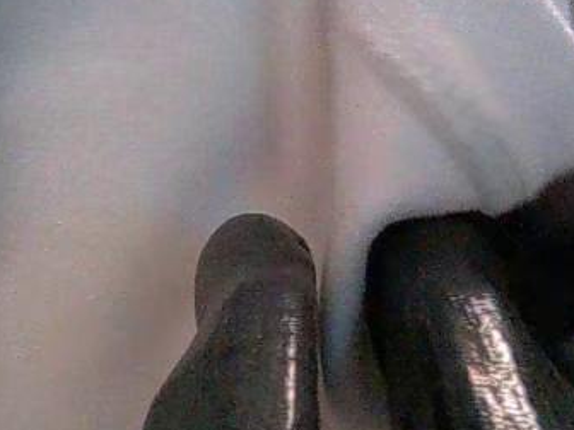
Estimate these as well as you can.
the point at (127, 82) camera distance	0.110 meters
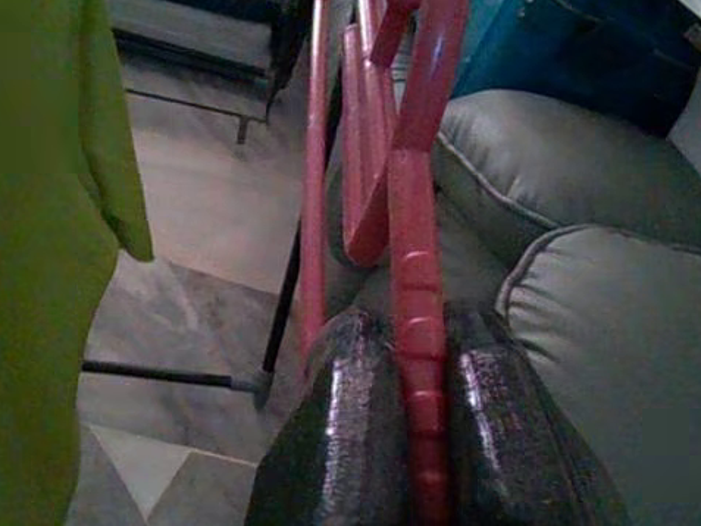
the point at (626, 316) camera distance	0.354 meters
